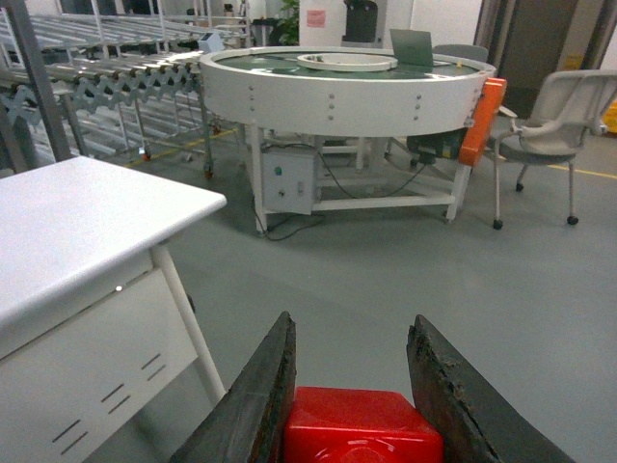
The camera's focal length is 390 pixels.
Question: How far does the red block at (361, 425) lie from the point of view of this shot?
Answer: around 8 cm

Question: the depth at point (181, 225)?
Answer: around 70 cm

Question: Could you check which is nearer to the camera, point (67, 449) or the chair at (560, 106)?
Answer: point (67, 449)

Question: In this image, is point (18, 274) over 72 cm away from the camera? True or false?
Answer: false

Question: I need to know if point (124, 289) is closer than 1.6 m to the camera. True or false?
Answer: true

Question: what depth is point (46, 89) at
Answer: around 117 cm

